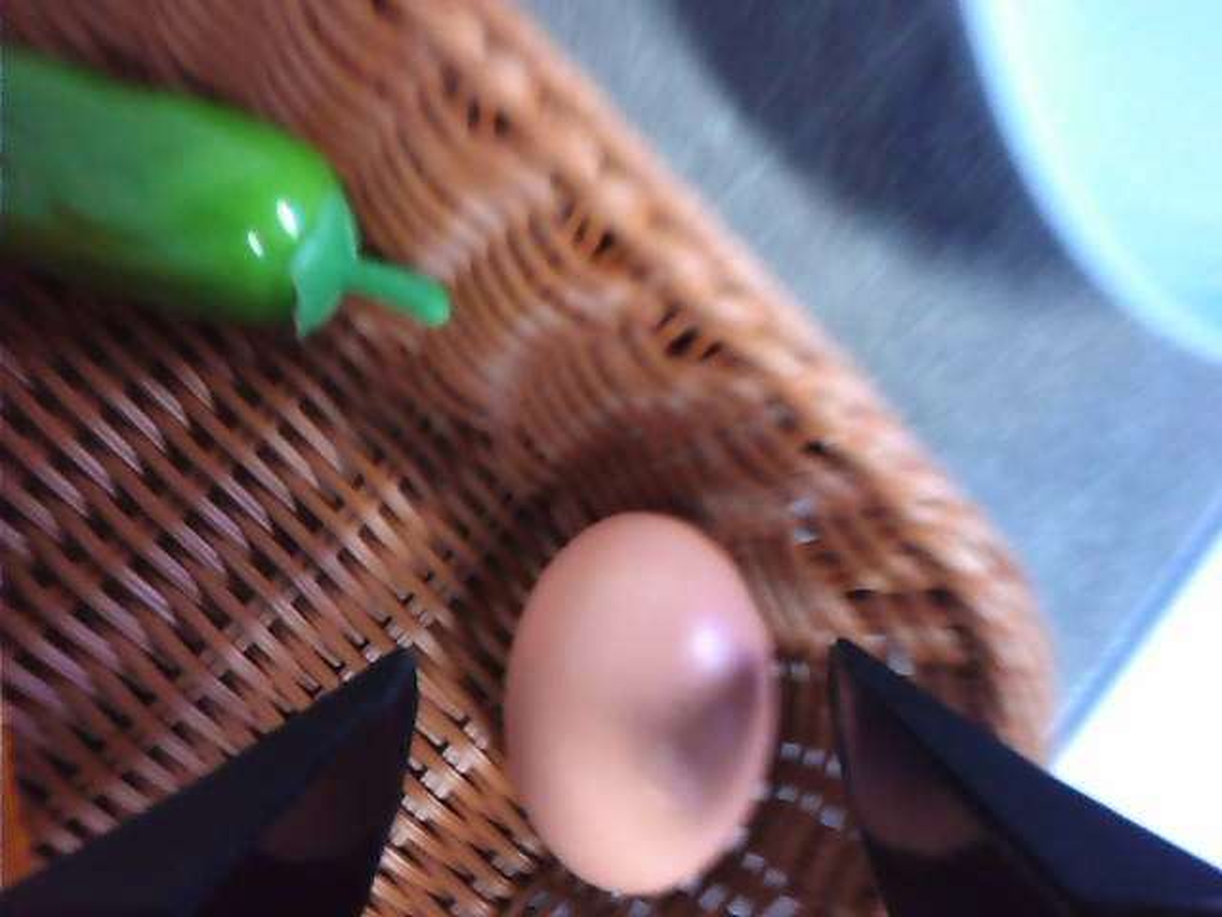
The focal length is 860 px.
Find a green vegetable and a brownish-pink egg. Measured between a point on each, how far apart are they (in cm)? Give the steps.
Green vegetable: pixel (170, 201), depth ≈ 11.9 cm
Brownish-pink egg: pixel (640, 698), depth ≈ 13.0 cm
Difference in the image plane ≈ 9.6 cm
Depth difference = 13.0 - 11.9 = 1.1 cm
Total distance = √(difference in the image plane² + depth difference²) = √(9.6² + 1.1²) = 9.7 cm
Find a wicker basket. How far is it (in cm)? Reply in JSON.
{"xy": [842, 480], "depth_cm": 13.0}
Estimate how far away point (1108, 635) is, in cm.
21.4
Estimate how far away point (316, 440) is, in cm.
15.6
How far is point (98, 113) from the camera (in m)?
0.120
